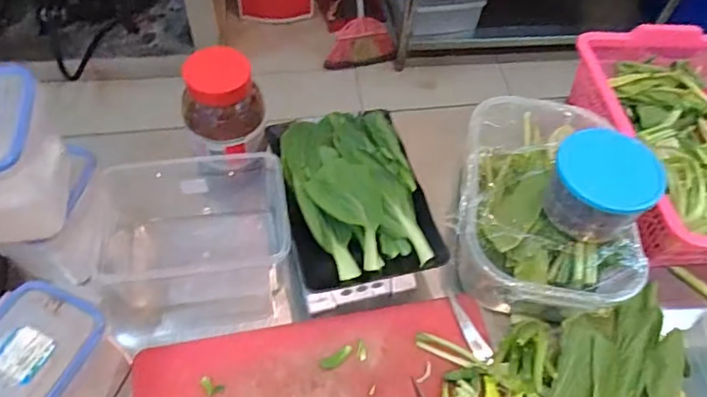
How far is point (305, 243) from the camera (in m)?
0.615
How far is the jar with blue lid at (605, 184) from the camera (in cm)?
58.7
